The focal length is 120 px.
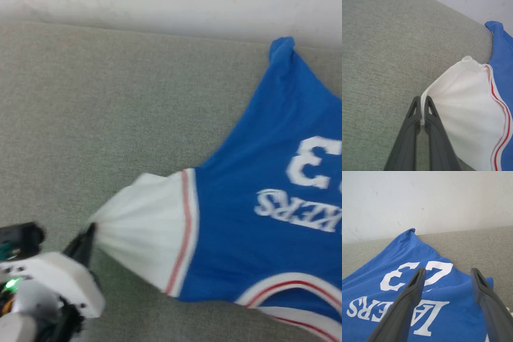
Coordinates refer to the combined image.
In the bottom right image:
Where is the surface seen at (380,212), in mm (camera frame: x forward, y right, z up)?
(510, -188, 180)

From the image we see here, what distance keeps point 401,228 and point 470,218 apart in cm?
30.0

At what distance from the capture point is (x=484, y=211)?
404mm

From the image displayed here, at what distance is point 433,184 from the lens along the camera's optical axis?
1.280 ft

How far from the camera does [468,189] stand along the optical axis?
37.0 centimetres

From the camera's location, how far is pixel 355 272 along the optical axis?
30.7cm

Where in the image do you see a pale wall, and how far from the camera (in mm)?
(449, 199), 409 mm

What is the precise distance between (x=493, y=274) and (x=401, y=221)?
428 mm

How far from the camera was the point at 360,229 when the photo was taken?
60.4 cm

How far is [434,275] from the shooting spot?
23.3cm

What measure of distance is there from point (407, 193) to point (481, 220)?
291 millimetres

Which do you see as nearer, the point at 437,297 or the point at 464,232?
the point at 437,297

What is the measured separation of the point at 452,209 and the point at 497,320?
1.420 feet

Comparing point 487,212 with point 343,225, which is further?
point 343,225

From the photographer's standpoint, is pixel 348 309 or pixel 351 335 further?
pixel 348 309

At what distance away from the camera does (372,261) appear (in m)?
0.324

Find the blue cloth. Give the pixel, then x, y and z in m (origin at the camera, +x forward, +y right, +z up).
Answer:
(399, 265), at (0.282, -0.063, -0.021)

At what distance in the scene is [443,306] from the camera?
0.612ft

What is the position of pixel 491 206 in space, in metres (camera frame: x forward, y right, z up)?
(0.387, 0.224, 0.181)
